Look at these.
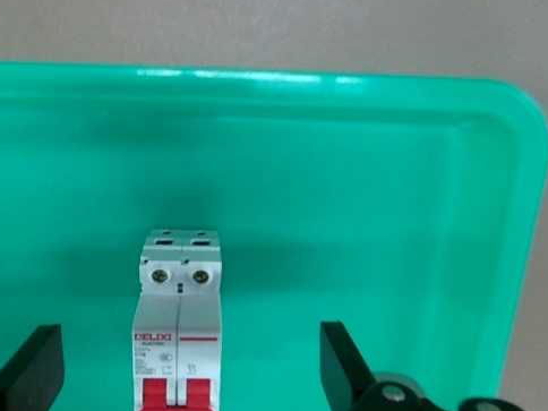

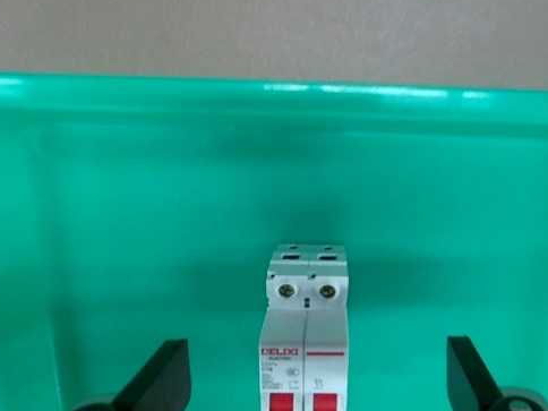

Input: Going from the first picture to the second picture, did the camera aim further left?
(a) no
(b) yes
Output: b
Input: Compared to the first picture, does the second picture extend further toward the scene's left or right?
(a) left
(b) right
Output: a
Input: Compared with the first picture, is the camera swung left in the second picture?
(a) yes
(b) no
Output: a
